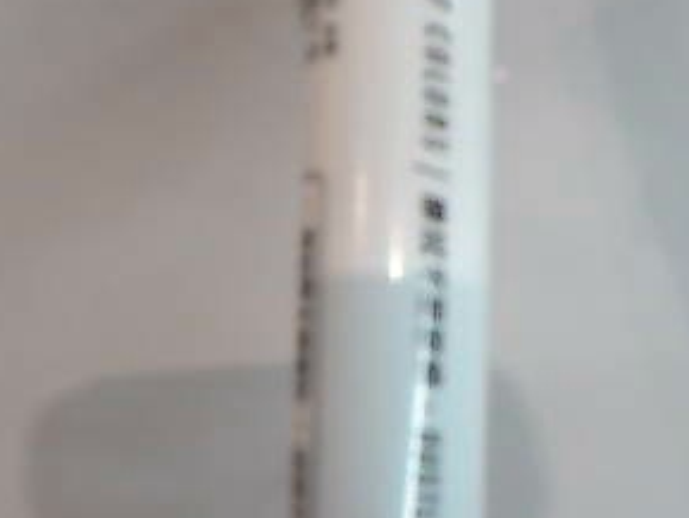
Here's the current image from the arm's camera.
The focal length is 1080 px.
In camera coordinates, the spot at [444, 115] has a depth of 8.3 centimetres.
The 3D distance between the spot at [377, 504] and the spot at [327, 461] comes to 0.5 centimetres.
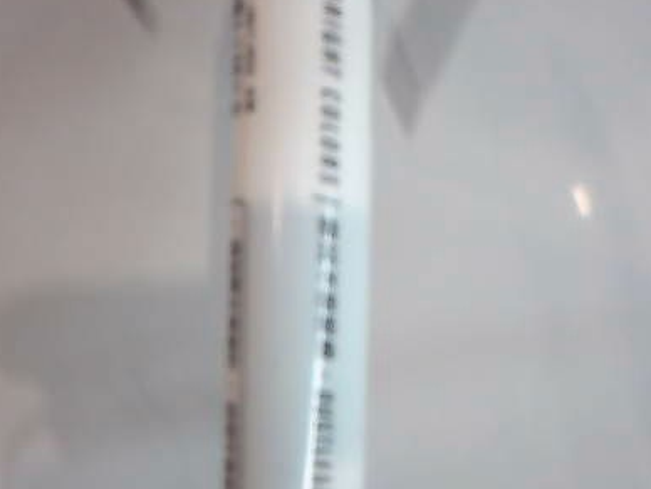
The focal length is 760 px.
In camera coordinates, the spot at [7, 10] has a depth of 16.5 centimetres.
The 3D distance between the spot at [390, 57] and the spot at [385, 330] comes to 6.6 centimetres.
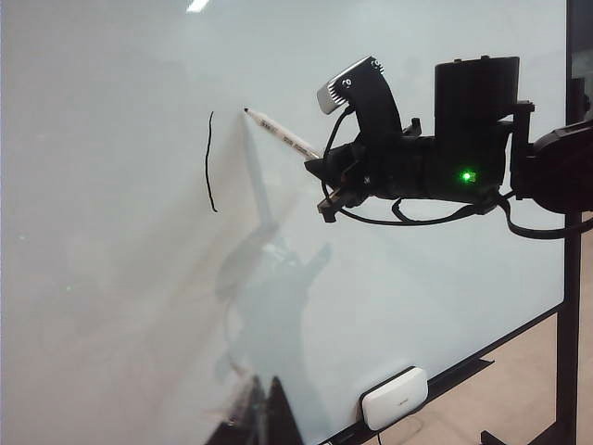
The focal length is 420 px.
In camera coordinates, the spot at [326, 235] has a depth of 60.8 centimetres.
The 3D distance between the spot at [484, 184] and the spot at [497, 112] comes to 5.5 centimetres.
